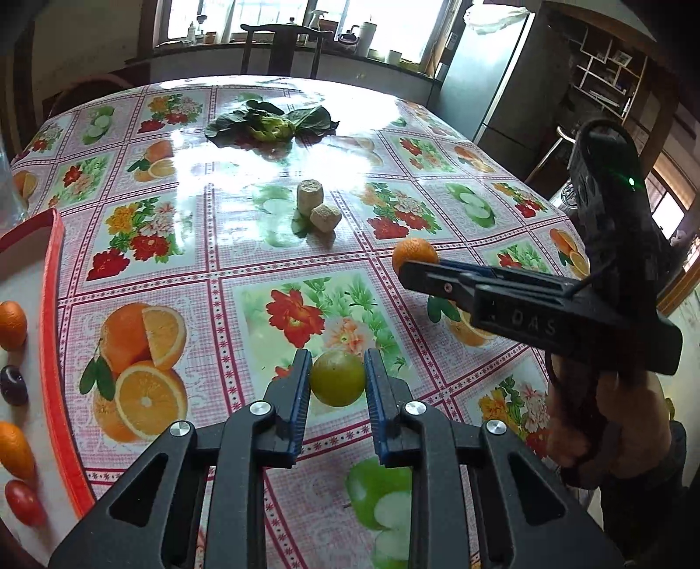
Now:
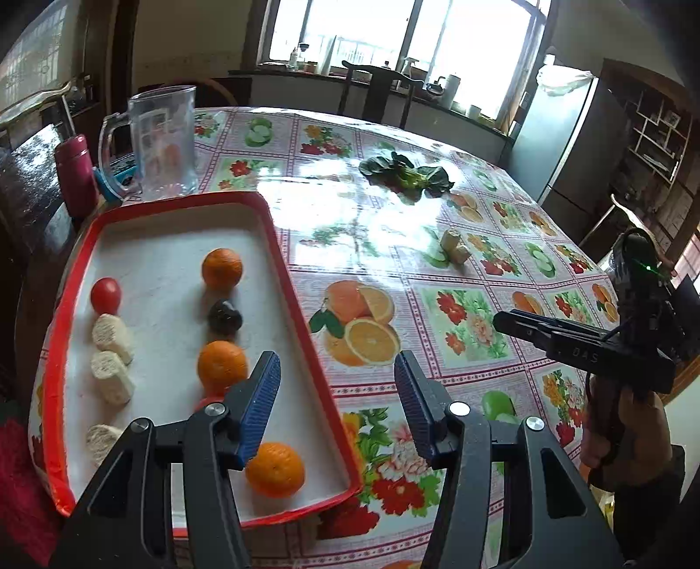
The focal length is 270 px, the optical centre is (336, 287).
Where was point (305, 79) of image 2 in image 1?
[204, 51]
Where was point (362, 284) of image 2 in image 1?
[147, 306]
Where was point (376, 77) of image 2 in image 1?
[280, 35]
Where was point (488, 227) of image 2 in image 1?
[390, 170]
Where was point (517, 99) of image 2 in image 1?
[443, 40]
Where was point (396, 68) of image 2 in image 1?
[303, 23]
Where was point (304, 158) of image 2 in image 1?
[139, 139]
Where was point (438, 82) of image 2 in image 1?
[351, 31]
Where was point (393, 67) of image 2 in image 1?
[299, 22]
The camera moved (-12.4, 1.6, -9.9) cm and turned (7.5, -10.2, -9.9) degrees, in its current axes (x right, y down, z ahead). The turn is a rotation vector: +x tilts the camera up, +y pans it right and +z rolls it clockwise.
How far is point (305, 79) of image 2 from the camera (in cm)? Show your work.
Same point in image 1: (204, 51)
Lens distortion: too large to triangulate
Depth by eye ≈ 121.0 cm
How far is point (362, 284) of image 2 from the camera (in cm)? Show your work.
Same point in image 1: (147, 306)
Lens distortion: too large to triangulate
Depth by eye ≈ 26.3 cm
